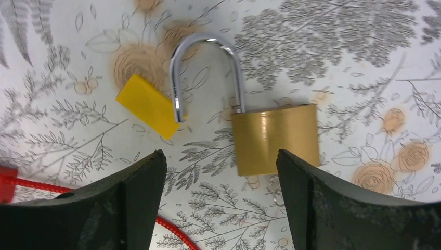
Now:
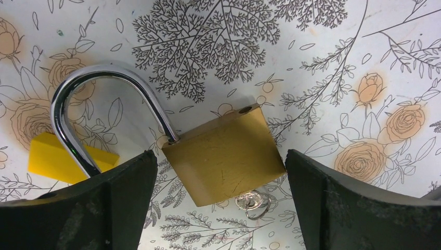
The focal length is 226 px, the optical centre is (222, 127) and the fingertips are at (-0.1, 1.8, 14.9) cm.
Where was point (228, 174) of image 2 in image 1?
[274, 152]
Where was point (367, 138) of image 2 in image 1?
[383, 161]
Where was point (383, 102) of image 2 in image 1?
[400, 134]
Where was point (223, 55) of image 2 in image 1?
[297, 61]
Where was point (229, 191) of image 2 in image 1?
[272, 167]
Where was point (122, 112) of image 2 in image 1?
[206, 79]
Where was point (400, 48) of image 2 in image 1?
[420, 96]
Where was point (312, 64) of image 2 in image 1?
[356, 88]
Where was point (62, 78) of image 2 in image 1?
[174, 39]
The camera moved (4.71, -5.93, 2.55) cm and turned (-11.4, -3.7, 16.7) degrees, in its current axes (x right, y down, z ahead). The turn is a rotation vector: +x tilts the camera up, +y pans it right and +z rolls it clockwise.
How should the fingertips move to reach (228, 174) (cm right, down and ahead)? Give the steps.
Match in image 1: (274, 152)
Lens distortion: small
With the camera's turn undone = (274, 152) rotated by (11.4, 3.7, -16.7) degrees = (288, 89)
Shift in y = 89 - 174 = -85 px
Pixels from centre = 89 - 127 = -38 px
Depth = (focal length × move down - pixels from centre × move ahead) / shift = (226 × (-5.93) - (-38) × 2.55) / (-85) = (-1340.18 - (-96.9)) / (-85) = -1243.28 / (-85) = 14.6 cm
Right of the camera = (x - centre x) × depth / focal length = (228 - 222) × 14.6 / 226 = 0.4 cm
Down from the camera = (y - centre y) × depth / focal length = (174 - 127) × 14.6 / 226 = 3.0 cm
Offset = (right, down, depth) - fingertips = (0.4, 3.0, 14.6) - (-0.1, 1.8, 14.9) = (0.5, 1.2, -0.3) cm
Is that point where the fingertips would close? yes
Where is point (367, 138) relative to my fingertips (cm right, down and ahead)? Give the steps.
Match in image 1: (383, 161)
Lens distortion: small
With the camera's turn undone = (383, 161) rotated by (11.4, 3.7, -16.7) degrees = (404, 64)
Shift in y = 64 - 138 = -74 px
Pixels from centre = 64 - 127 = -63 px
Depth = (focal length × move down - pixels from centre × move ahead) / shift = (226 × (-5.93) - (-63) × 2.55) / (-74) = (-1340.18 - (-160.65)) / (-74) = -1179.53 / (-74) = 15.9 cm
Right of the camera ≈ 10.4 cm
Down from the camera ≈ 0.8 cm
Offset = (right, down, depth) - fingertips = (10.4, 0.8, 15.9) - (-0.1, 1.8, 14.9) = (10.5, -1.0, 1.0) cm
Is that point where the fingertips would close? no
